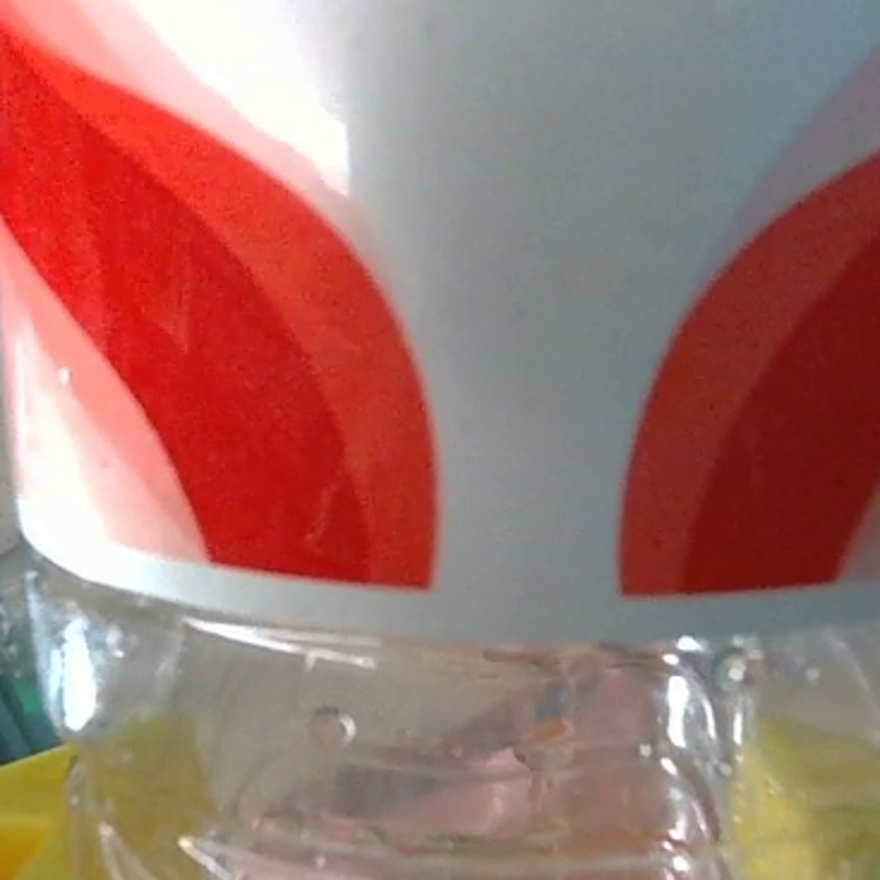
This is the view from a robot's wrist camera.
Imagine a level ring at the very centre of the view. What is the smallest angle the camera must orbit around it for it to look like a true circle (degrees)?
38°
